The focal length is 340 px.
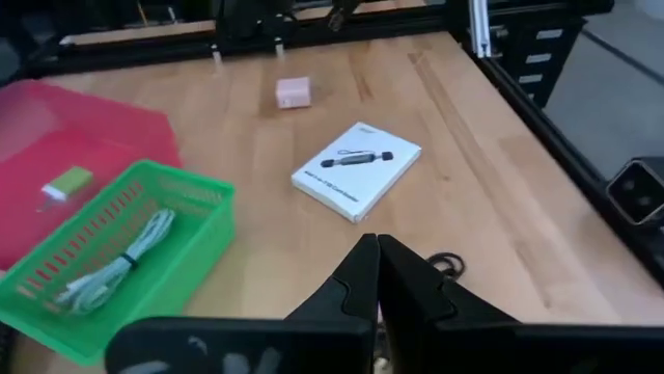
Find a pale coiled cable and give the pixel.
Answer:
(114, 265)

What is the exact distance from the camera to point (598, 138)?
1.638m

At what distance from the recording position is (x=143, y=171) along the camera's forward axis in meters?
0.311

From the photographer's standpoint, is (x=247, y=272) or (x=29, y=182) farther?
(x=29, y=182)

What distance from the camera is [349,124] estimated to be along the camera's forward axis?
0.425m

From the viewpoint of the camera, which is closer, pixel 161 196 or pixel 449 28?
pixel 161 196

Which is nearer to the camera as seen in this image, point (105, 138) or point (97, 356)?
point (97, 356)

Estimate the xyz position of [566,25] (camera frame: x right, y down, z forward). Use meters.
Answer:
(0.419, -0.298, 0.601)

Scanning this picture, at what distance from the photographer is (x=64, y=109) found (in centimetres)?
42.2

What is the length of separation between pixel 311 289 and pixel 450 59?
0.432 m

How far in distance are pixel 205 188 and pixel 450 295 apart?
0.268m

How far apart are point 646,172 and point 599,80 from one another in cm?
235.8

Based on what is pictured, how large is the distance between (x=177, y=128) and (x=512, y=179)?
0.409 m

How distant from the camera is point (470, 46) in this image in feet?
1.804

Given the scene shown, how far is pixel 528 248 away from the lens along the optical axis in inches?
11.38

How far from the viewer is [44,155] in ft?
1.377

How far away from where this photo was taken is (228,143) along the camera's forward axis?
413 mm

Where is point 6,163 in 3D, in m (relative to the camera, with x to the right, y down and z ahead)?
(-0.407, -0.033, 0.413)
